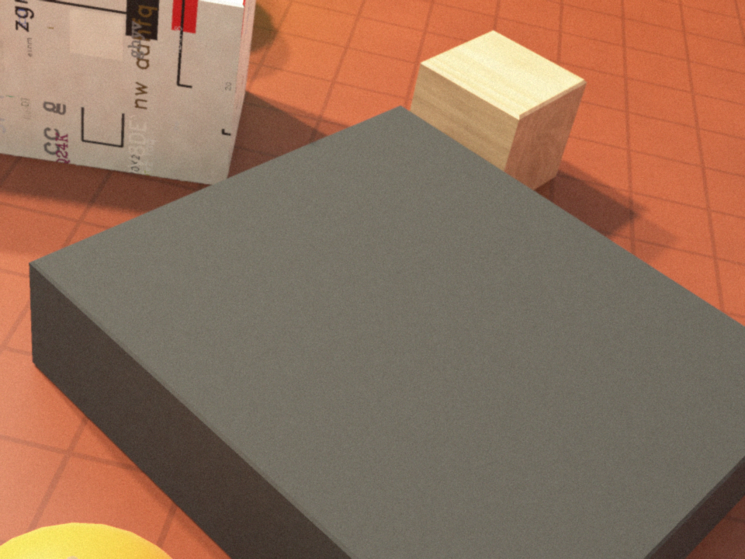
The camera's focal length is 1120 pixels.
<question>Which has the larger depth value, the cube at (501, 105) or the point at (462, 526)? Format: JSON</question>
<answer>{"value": "cube at (501, 105)"}</answer>
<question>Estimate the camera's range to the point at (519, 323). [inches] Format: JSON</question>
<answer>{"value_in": 12.7}</answer>
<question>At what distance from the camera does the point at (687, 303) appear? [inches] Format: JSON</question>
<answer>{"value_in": 13.6}</answer>
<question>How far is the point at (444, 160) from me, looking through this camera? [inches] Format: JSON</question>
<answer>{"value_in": 15.0}</answer>
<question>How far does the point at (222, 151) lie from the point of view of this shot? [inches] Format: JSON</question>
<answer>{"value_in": 16.0}</answer>
